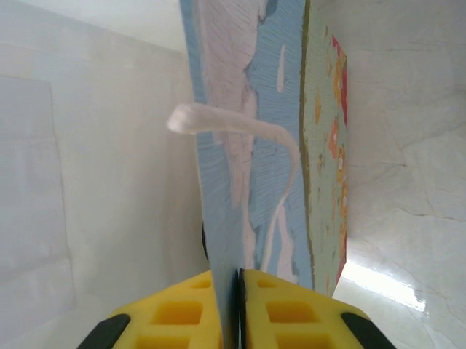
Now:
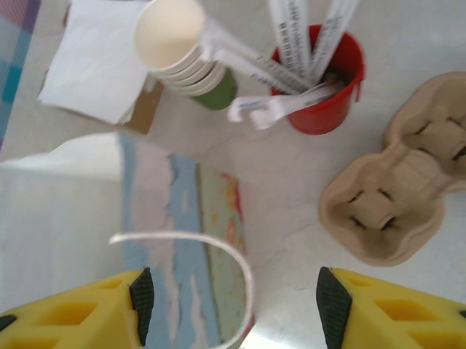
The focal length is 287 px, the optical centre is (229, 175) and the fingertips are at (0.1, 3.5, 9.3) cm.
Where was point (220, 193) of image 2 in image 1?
[328, 73]
